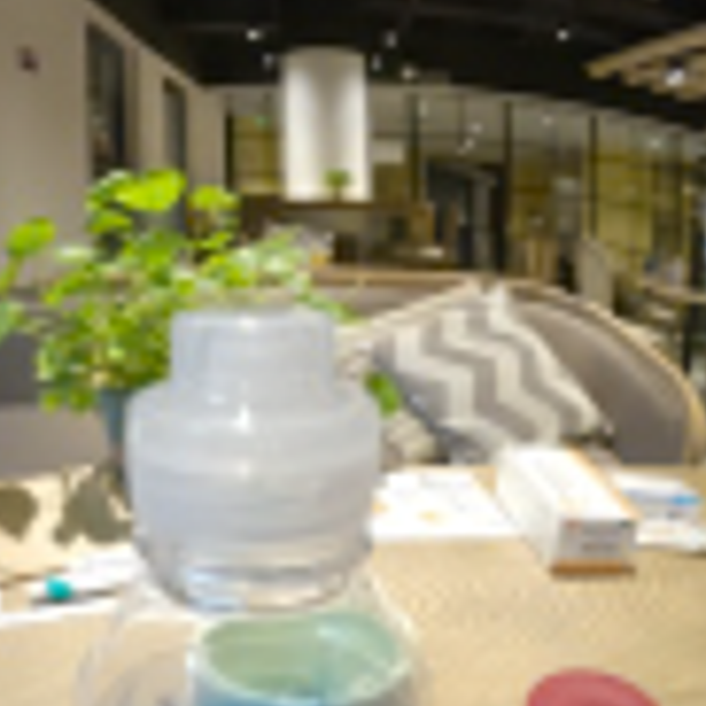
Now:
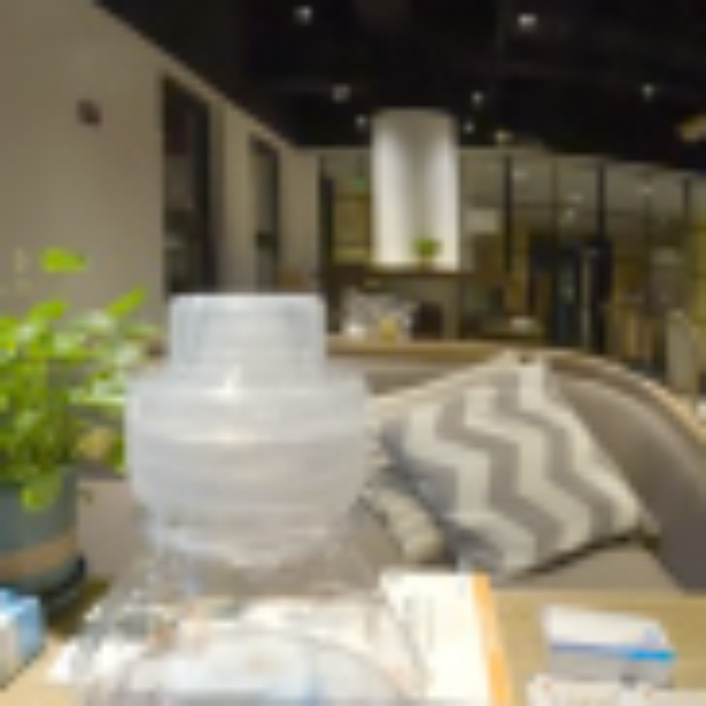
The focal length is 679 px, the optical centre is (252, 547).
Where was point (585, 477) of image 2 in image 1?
[553, 387]
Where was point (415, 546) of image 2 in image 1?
[413, 449]
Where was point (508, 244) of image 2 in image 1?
[414, 174]
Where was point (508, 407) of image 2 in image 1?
[481, 328]
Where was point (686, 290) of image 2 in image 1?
[586, 215]
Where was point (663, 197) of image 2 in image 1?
[567, 130]
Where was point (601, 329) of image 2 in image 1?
[503, 252]
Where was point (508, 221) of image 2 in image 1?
[413, 152]
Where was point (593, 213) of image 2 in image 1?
[497, 144]
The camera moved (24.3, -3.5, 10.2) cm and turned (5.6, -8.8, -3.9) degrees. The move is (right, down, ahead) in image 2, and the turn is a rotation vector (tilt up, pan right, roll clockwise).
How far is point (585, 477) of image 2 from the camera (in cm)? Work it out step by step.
Match in image 1: (553, 387)
Lens distortion: too large to triangulate
Depth ≈ 111.7 cm
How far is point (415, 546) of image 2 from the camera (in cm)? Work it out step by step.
Match in image 1: (413, 449)
Lens distortion: small
Without the rotation = (413, 449) rotated by (-5.6, 8.8, 3.9) degrees = (531, 528)
Disparity in x = 531 - 415 = 116 px
Pixels from centre = 531 - 252 = 279 px
Depth = (focal length * move right - pixels from centre * move ahead) / disparity = (679 * 24.3 - 279 * 10.2) / 116 = (16499.7 - 2845.8) / 116 = 13653.9 / 116 = 117.7 cm
